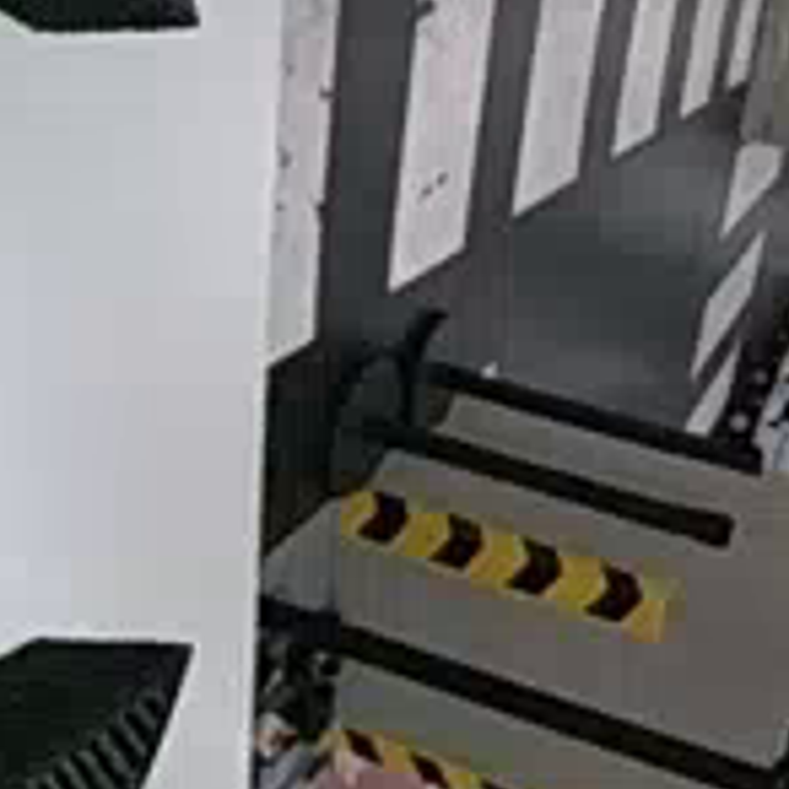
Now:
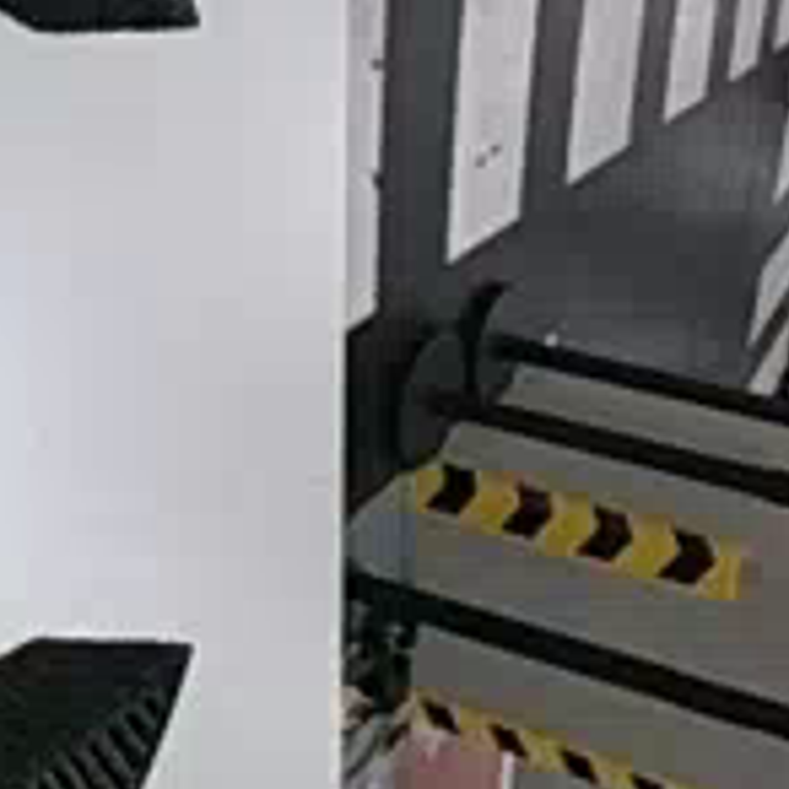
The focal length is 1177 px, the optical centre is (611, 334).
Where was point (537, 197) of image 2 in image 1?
[483, 227]
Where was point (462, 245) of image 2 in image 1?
[405, 273]
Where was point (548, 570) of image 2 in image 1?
[476, 602]
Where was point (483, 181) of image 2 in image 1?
[428, 210]
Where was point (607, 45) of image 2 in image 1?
[558, 81]
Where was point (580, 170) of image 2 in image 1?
[527, 202]
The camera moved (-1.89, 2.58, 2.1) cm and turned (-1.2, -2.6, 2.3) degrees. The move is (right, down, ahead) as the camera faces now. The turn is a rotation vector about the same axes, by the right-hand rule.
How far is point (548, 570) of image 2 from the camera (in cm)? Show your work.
Match in image 1: (476, 602)
Lens distortion: small
Without the rotation = (476, 602) rotated by (1.2, 2.6, -2.3) degrees = (541, 579)
Parallax in y = 579 - 570 = 9 px, too small to triangulate
Depth by eye ~ 271.3 cm
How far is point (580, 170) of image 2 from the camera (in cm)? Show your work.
Match in image 1: (527, 202)
Lens distortion: small
Without the rotation = (527, 202) rotated by (1.2, 2.6, -2.3) degrees = (575, 180)
Parallax in y = 180 - 170 = 10 px
Pixels from centre = 180 - 334 = -154 px
Depth = (focal length * move down - pixels from centre * move ahead) / parallax = (1177 * 2.58 - (-154) * 2.1) / 10 = (3036.66 - (-323.4)) / 10 = 3360.06 / 10 = 336.0 cm
